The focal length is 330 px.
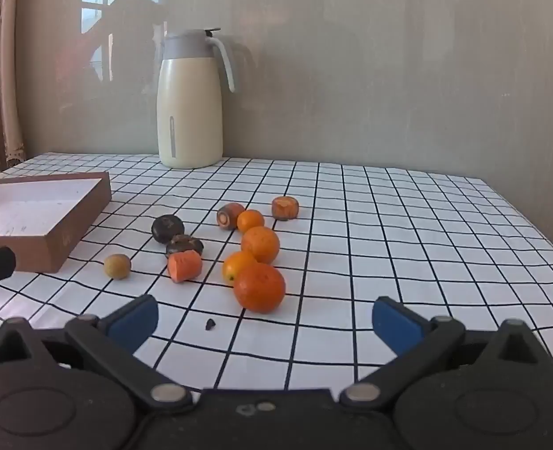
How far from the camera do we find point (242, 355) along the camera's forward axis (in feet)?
0.76

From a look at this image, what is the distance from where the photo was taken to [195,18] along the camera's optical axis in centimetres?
59.0

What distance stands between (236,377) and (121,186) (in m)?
0.44

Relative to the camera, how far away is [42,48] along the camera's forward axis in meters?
0.65

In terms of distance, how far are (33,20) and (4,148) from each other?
386mm

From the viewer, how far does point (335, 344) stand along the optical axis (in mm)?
244

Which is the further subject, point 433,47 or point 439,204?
point 433,47

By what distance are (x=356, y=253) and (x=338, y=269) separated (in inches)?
1.59

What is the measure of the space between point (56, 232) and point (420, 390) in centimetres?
36.5

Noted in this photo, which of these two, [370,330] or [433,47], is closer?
[370,330]

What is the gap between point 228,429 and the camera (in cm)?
4.8

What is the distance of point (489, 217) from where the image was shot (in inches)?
18.28

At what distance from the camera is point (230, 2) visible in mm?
568

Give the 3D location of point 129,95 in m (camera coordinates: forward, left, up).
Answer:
(0.684, 0.347, 0.306)

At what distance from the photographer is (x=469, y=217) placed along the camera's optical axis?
45.9 cm

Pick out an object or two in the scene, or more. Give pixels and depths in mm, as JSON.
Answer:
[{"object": "open cardboard box", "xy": [67, 236], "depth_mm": 331}]

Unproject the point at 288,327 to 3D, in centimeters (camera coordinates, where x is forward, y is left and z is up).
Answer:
(26.1, -1.0, -8.4)

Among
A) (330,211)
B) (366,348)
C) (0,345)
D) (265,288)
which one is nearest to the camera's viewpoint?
(0,345)
